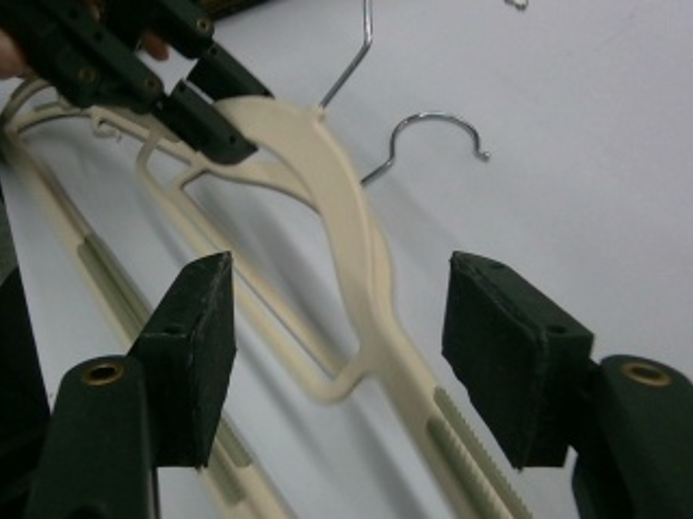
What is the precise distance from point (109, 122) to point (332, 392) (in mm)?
229

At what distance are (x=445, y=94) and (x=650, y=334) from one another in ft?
0.555

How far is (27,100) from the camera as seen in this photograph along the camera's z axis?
30.4 centimetres

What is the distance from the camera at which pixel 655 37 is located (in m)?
0.307

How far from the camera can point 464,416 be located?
0.597ft

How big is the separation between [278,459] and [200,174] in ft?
0.528

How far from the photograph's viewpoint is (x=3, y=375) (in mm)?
275

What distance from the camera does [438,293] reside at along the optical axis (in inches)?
8.38

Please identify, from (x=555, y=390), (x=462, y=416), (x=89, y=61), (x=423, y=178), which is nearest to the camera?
(x=555, y=390)

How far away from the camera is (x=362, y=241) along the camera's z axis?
153mm

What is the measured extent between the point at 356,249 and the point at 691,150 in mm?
203

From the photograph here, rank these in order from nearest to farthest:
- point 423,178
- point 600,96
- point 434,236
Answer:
point 434,236 → point 423,178 → point 600,96

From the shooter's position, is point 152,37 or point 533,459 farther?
point 152,37

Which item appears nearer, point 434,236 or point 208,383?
point 208,383

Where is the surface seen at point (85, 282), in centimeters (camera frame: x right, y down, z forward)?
(-13.0, 1.1, 22.2)

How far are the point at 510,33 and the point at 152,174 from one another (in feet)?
0.811

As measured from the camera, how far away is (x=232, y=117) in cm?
18.6

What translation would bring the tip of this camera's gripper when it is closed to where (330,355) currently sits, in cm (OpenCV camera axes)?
(-0.5, 3.4, 8.4)

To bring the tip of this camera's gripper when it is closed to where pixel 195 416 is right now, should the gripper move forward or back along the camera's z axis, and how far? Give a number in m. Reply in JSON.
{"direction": "back", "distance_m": 0.043}

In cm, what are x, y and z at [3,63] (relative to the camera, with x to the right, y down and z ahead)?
(-11.5, -6.6, 14.6)

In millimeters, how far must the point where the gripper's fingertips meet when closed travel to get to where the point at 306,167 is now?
68

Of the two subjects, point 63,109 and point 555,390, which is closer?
point 555,390

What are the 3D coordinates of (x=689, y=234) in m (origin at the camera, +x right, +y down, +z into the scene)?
(0.152, -0.011, 0.224)

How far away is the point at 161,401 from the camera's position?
6.9 centimetres

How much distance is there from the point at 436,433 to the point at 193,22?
7.36 inches

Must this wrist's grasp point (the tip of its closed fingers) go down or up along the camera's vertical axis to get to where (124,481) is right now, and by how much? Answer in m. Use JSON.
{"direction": "down", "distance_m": 0.017}

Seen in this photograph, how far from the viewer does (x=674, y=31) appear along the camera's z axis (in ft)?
1.015
